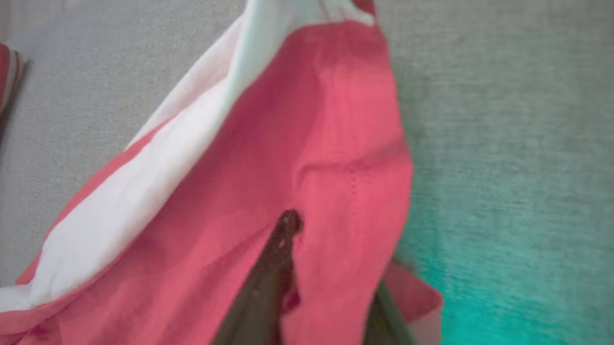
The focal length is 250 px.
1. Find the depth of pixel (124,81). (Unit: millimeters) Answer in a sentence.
The depth of pixel (124,81) is 136 millimeters.
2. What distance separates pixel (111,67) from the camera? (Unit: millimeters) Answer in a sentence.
The camera sees pixel (111,67) at a depth of 143 millimeters.
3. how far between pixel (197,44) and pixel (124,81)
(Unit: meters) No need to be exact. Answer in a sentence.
distance from pixel (197,44) to pixel (124,81) is roughly 0.05 meters
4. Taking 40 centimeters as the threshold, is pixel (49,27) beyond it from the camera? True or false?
false
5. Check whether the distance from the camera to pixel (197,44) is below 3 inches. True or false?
false
